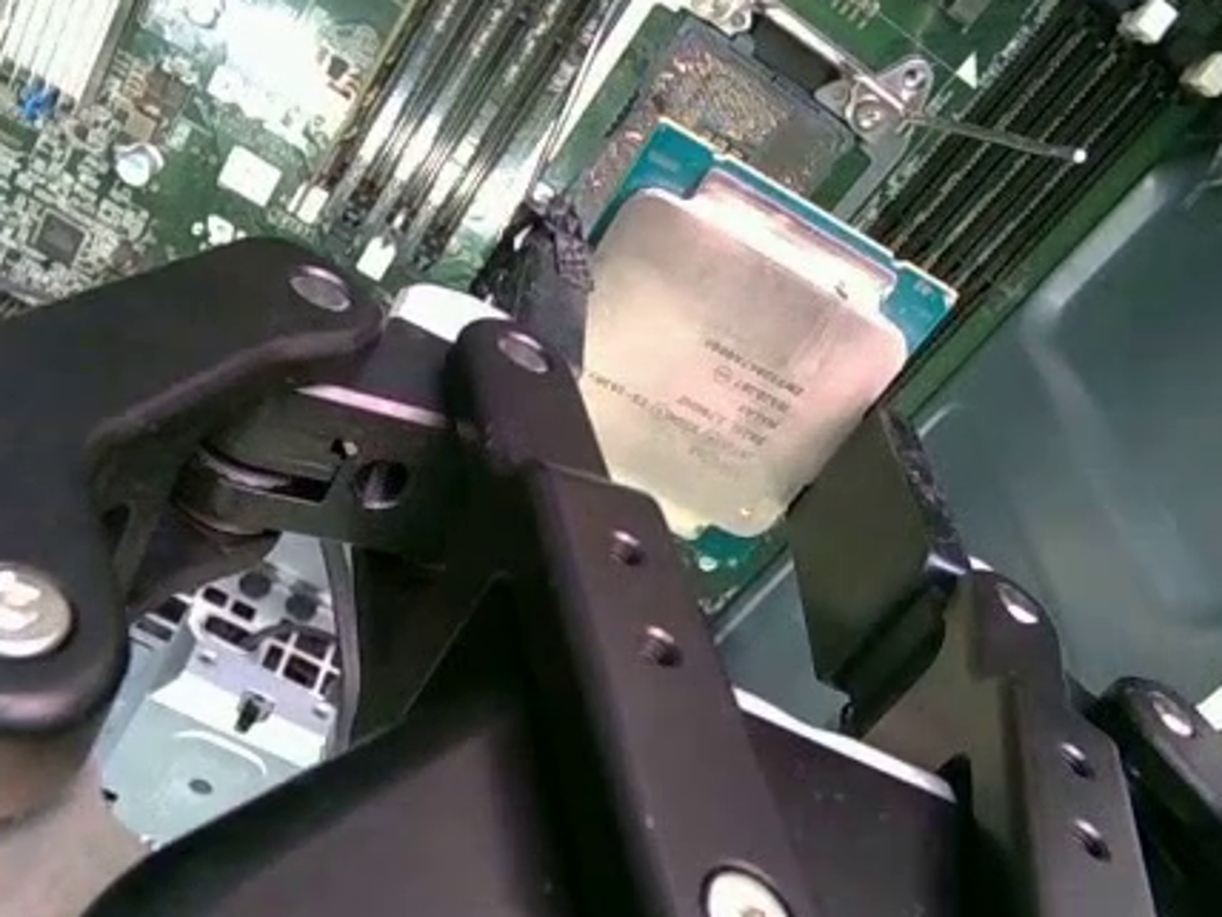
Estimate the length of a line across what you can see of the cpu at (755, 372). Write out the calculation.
Real size: about 4.3 cm
Opposite edges: (589, 268), (850, 432)
Size in pixels = sqrt((850 - 589)^2 + (432 - 268)^2) = 308 px
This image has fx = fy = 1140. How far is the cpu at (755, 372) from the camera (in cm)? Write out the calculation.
Distance from the camera = focal length * real size / size in pixels = 1140 * 4.3 / 308 = 15.9 cm
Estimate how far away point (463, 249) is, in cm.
29.8
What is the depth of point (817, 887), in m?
0.08
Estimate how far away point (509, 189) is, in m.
0.29
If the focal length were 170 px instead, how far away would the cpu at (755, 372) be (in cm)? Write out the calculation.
Distance from the camera = focal length * real size / size in pixels = 170 * 4.3 / 308 = 2.4 cm
